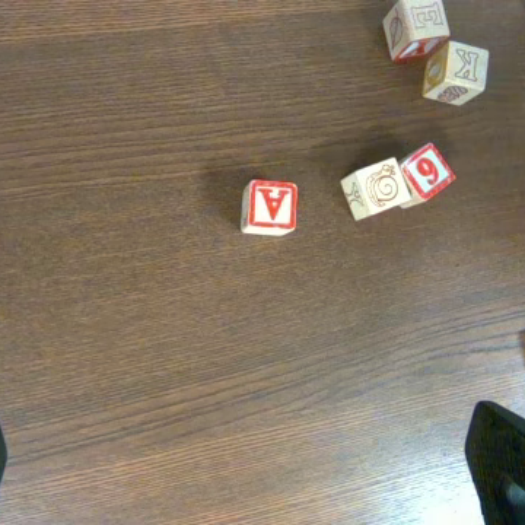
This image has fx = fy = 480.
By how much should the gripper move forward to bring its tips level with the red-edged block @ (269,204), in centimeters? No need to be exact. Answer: 21 cm.
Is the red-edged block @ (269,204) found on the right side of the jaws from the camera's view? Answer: Yes.
